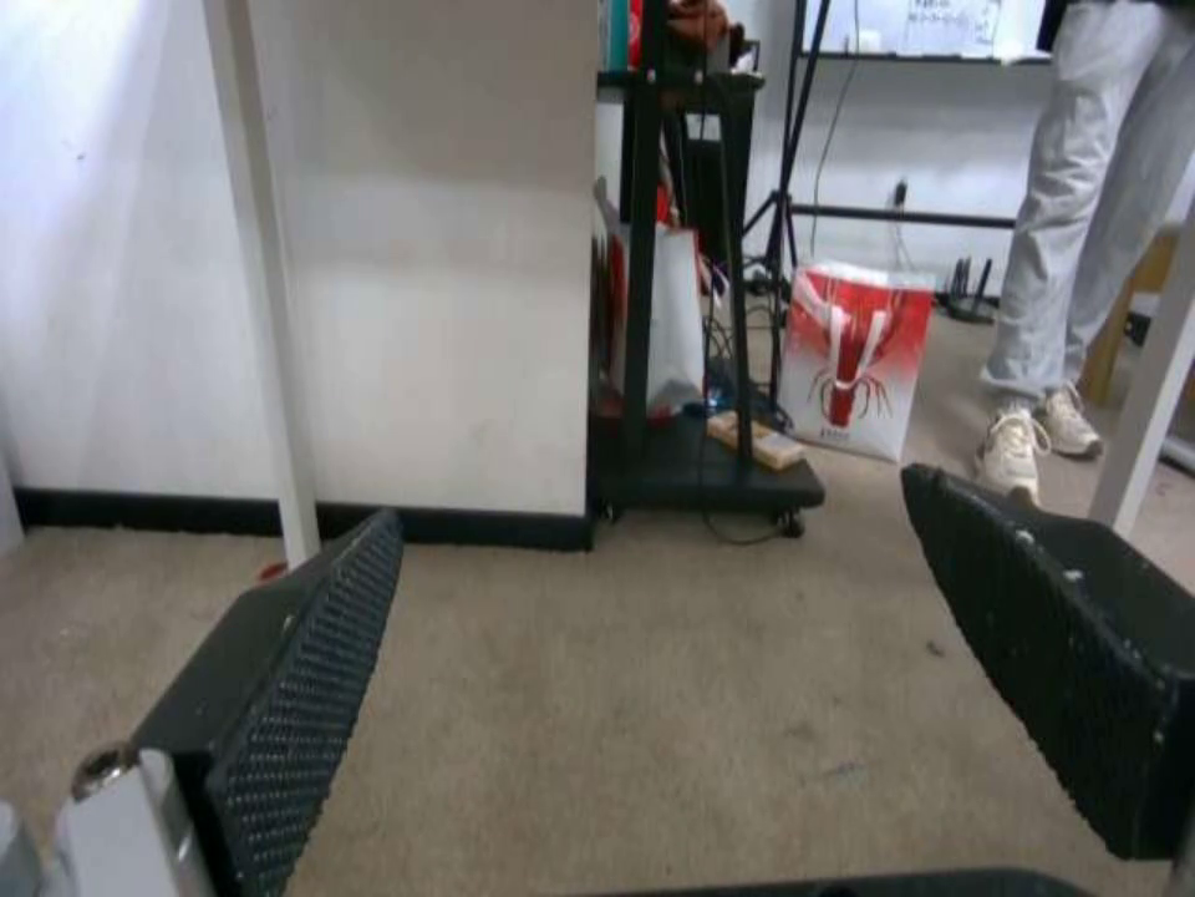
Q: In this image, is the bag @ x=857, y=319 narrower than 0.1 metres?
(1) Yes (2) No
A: 2
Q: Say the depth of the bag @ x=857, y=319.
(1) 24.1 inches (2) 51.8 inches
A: 2
